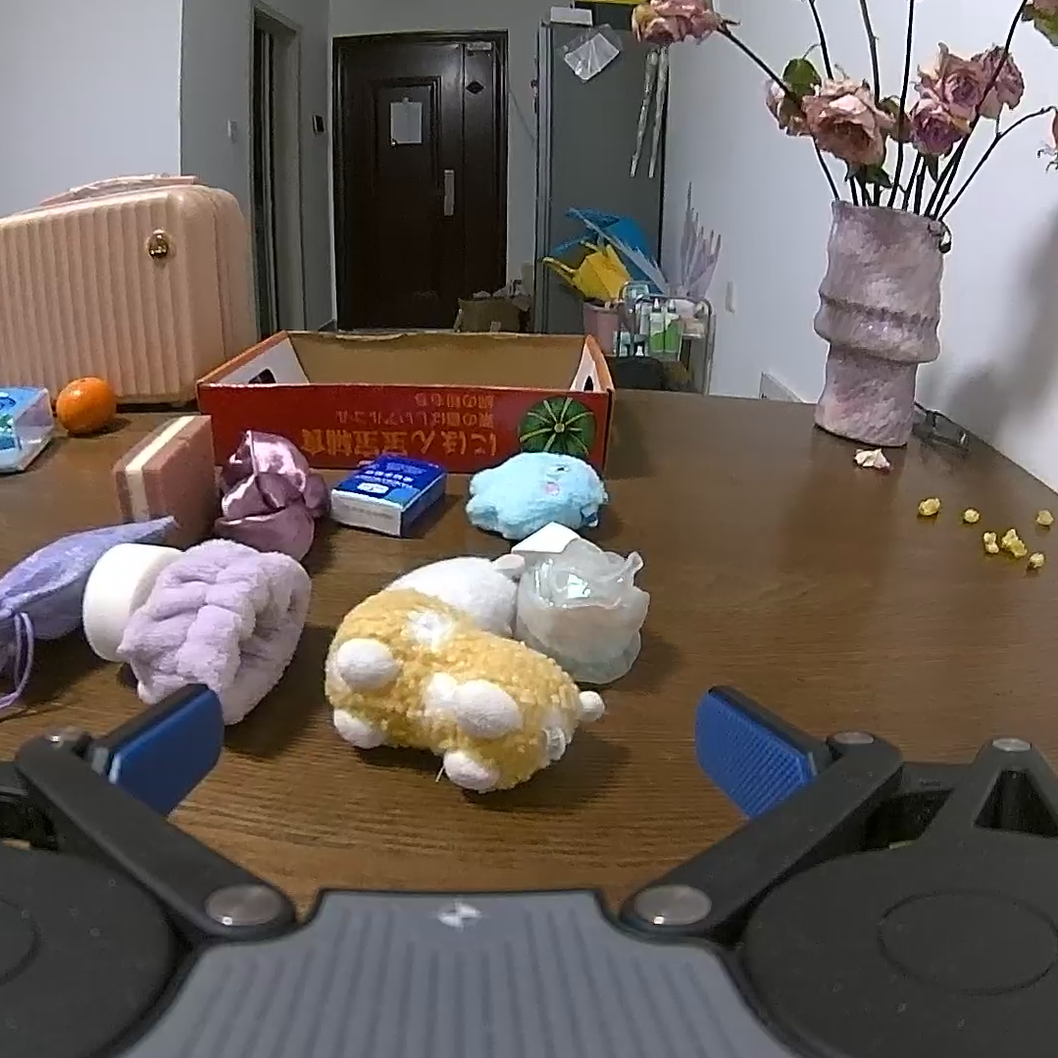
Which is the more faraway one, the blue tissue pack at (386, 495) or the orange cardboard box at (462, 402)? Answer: the orange cardboard box
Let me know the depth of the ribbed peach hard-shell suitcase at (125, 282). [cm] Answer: roughly 67.7 centimetres
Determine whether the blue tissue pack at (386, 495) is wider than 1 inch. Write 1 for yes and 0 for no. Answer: 1
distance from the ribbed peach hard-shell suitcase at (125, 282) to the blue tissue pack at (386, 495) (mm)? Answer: roughly 437 millimetres
